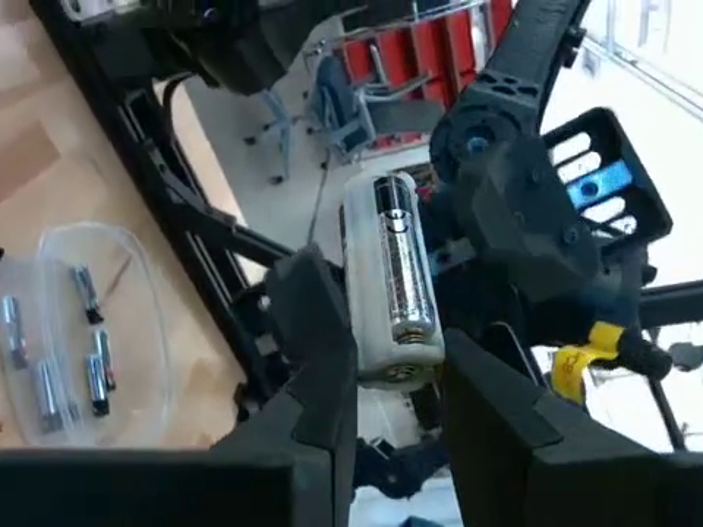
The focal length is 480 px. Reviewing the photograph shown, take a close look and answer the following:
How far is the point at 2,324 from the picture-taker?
0.27 metres

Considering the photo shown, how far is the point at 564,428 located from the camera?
0.06 meters

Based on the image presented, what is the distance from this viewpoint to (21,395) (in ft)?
0.89

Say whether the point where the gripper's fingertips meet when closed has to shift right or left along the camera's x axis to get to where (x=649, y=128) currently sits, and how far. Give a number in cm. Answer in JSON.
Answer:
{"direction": "right", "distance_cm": 207.0}

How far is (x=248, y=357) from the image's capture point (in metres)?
0.52

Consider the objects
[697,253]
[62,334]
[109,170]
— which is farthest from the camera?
[697,253]

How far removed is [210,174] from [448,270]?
0.35 m

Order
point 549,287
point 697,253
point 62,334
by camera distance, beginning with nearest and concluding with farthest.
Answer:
point 549,287 → point 62,334 → point 697,253

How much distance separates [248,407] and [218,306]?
11.8 centimetres

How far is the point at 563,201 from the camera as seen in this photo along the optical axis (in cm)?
18.8

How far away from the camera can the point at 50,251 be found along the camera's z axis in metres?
0.31

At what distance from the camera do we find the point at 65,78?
351 millimetres

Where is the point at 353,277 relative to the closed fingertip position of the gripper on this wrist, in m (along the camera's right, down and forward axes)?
(-0.009, -0.016, 0.007)

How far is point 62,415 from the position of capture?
294mm

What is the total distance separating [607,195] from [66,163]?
345mm

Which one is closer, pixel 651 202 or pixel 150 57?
pixel 651 202

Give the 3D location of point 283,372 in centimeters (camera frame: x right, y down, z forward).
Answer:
(-7.7, 12.3, 53.5)

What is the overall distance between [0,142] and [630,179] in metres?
0.35

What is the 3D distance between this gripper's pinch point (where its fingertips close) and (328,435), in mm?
49

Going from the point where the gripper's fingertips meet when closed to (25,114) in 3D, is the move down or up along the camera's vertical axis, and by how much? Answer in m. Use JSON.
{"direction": "up", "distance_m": 0.118}

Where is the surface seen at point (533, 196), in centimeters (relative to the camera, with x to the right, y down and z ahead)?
(7.2, -2.6, 18.7)

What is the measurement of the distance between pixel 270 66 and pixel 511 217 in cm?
25.8

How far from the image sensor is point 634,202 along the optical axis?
0.21m

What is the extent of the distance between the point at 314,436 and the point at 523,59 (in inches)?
12.36

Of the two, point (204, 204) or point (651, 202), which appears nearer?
point (651, 202)

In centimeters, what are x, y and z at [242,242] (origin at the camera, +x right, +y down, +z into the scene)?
(-10.2, -2.0, 44.4)

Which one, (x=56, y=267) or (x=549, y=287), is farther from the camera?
(x=56, y=267)
